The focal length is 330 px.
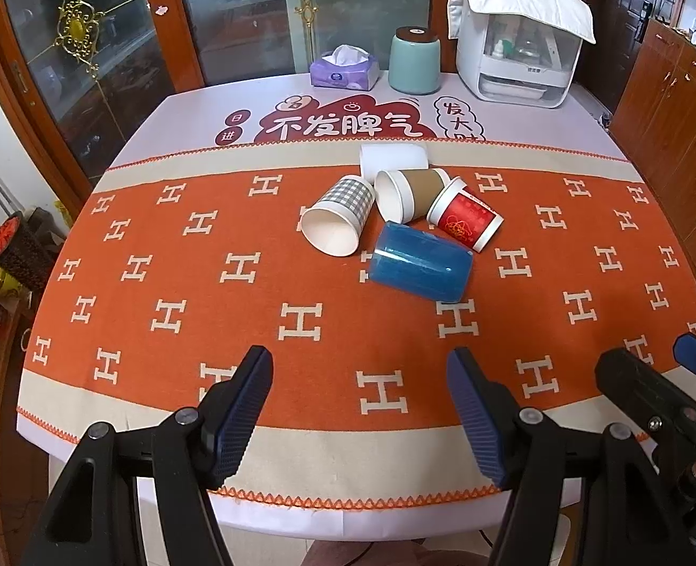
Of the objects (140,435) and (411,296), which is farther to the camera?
(411,296)

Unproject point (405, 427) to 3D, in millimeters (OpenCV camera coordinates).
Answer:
(56, 146, 305)

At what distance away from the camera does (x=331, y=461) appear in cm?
29.1

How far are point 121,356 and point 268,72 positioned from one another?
0.791m

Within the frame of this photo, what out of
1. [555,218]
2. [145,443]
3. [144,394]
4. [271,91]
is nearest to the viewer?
[145,443]

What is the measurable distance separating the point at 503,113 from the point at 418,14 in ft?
1.164

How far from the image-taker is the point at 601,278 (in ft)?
1.215

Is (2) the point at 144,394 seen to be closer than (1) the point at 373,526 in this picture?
No

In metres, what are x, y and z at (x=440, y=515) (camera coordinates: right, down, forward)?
(0.088, 0.230, 0.254)

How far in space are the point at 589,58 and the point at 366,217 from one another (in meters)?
3.783

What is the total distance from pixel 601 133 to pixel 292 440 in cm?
89.5

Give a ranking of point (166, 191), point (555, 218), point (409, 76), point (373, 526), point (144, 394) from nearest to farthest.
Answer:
1. point (373, 526)
2. point (144, 394)
3. point (555, 218)
4. point (166, 191)
5. point (409, 76)

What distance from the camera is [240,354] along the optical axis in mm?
353

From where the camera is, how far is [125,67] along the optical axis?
4.004 feet

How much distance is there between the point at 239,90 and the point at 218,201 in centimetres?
41.4

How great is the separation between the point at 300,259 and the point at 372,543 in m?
0.351

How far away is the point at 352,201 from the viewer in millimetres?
379

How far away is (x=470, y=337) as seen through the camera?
0.349 m

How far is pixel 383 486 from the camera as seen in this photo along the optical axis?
0.275m

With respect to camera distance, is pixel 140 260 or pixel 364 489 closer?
pixel 364 489

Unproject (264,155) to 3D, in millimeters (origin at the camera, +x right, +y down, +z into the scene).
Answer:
(-149, -221, 530)

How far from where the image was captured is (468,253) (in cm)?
34.7

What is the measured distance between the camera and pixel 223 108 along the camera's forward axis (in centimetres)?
64.2
